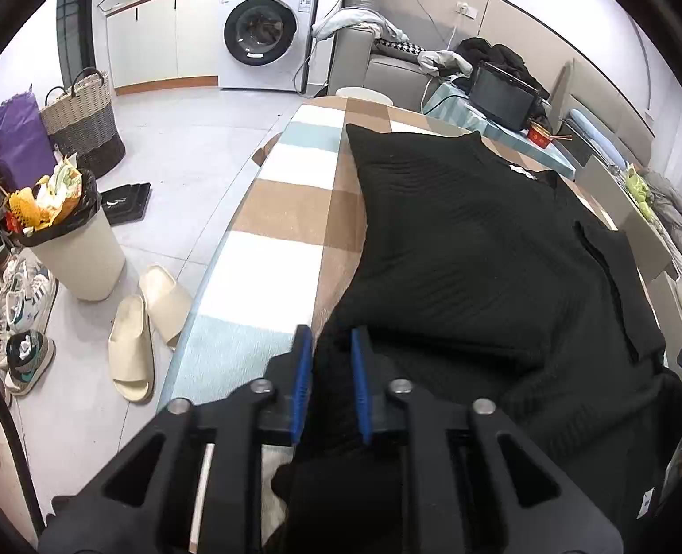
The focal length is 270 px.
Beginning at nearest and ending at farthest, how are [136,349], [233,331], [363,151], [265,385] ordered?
[265,385], [233,331], [363,151], [136,349]

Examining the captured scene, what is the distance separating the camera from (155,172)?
1.06 m

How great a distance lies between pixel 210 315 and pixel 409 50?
183.4 centimetres

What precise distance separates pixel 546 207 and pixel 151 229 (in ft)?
3.92

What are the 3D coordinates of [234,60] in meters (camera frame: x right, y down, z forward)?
(-0.826, -1.704, 1.517)

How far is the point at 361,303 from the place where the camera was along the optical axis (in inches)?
6.70

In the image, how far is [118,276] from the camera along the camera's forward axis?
0.71 metres

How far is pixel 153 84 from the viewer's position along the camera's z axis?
66.15 inches

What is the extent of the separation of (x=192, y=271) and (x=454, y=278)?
84.2 centimetres

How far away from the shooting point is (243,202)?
23.1cm

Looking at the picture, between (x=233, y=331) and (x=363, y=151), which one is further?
(x=363, y=151)

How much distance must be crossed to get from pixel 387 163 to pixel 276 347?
22.9cm

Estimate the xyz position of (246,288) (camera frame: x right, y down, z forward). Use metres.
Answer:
(-0.066, 0.008, 0.183)

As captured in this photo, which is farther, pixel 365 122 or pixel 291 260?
pixel 365 122

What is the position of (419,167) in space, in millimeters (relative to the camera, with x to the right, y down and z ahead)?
(93, -128, 292)

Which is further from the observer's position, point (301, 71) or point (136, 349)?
point (301, 71)

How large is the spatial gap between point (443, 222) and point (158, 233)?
1016 mm

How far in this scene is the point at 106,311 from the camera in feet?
2.13

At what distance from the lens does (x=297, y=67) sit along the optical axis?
1.59m

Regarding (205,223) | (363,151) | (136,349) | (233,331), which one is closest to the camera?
(233,331)

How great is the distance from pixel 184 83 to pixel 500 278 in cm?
284.7

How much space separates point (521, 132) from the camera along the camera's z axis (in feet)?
3.06

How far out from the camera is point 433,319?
0.561 feet
